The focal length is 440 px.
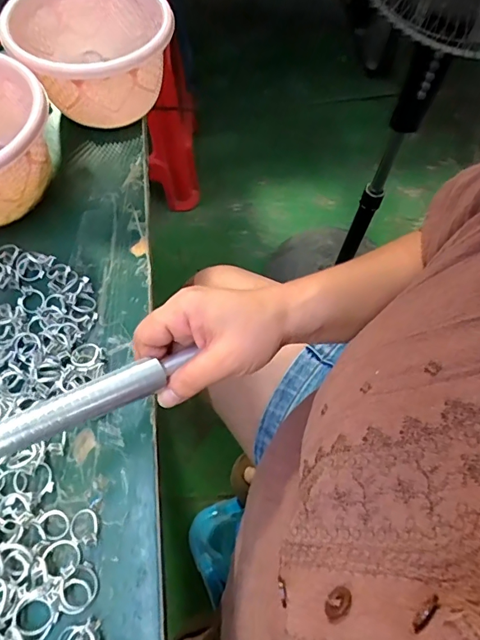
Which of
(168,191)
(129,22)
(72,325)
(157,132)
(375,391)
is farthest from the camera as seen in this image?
(168,191)

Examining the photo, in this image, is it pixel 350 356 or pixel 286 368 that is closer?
pixel 350 356

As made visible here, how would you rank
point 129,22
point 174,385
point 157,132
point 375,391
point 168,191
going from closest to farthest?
point 375,391
point 174,385
point 129,22
point 157,132
point 168,191

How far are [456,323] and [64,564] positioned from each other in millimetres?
271

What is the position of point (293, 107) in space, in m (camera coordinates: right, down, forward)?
(0.169, -0.668, 1.347)

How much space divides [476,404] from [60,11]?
50.2 cm

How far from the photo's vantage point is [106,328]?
0.36 metres

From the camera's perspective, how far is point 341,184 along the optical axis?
1.59m

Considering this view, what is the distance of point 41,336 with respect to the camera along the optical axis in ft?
1.12

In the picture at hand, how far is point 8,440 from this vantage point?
0.23 metres

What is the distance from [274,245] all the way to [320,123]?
45.3 centimetres

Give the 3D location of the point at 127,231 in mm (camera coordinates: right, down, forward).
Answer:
(-102, -80, 398)

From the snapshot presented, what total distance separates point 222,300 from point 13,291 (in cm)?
19.1

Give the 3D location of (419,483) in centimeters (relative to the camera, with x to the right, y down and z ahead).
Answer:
(7.4, 6.8, 18.3)

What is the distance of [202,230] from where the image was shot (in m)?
1.35

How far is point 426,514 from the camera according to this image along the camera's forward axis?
177 millimetres

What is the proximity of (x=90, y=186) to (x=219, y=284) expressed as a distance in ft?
0.65

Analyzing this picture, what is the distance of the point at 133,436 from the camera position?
1.057 feet

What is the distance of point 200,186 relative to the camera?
1317 millimetres

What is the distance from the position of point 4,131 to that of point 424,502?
0.45m

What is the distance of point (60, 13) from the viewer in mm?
429

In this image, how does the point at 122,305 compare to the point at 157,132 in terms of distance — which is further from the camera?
the point at 157,132

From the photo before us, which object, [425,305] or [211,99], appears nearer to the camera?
[425,305]
